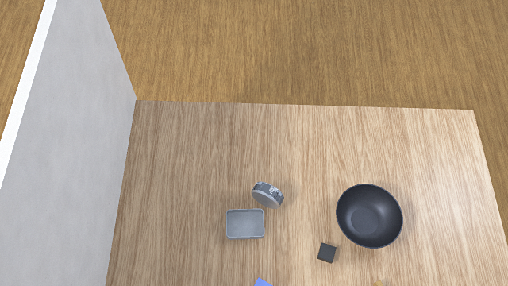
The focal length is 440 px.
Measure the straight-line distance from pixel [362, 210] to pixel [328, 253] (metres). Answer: 0.160
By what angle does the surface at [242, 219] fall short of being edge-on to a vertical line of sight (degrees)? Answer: 90
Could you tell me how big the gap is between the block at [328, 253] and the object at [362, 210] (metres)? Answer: 0.039
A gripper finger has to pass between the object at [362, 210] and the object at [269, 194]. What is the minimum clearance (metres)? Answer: 0.136
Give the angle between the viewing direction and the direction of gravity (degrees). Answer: 27
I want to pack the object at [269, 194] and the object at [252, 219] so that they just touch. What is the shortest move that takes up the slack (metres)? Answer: 0.017
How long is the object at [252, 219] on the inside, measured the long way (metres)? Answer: 0.096
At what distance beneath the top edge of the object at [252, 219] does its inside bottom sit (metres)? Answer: 0.020
